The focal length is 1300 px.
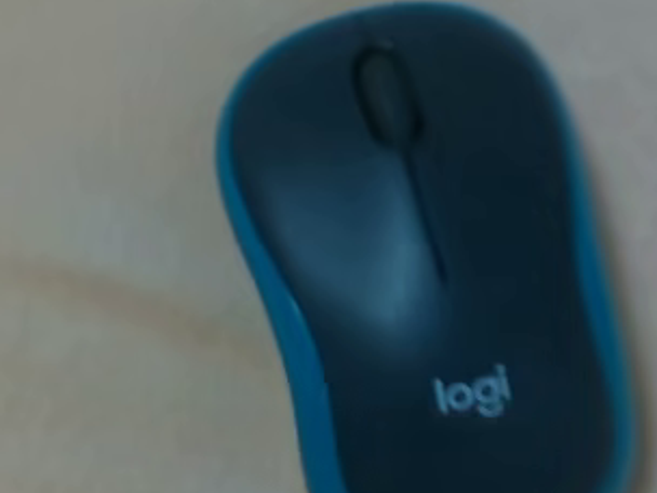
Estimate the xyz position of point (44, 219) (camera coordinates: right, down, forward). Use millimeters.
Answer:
(-49, -5, 225)

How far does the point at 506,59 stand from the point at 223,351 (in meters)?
0.067

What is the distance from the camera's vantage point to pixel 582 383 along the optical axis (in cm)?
19.6

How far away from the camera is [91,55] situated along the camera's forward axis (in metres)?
0.228

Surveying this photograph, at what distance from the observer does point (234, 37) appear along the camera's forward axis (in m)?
0.230

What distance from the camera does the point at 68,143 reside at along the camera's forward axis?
0.226m

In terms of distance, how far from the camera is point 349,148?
0.658ft

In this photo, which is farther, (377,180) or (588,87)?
(588,87)

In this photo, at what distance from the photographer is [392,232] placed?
0.195m

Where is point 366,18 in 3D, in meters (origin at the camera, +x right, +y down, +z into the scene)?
(0.006, -0.037, 0.216)

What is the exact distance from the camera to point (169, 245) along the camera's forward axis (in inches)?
8.87

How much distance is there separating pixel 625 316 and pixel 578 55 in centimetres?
4.6

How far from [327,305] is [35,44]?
7.5cm

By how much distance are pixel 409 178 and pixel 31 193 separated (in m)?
0.069

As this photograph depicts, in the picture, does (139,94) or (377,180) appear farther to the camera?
(139,94)

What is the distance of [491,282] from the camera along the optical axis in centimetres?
19.3

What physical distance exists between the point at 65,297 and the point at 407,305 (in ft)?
0.215

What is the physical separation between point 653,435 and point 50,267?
0.354ft

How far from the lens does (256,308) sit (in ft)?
0.737

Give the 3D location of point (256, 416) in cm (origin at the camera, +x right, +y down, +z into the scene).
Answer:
(-1.2, 2.9, 22.3)
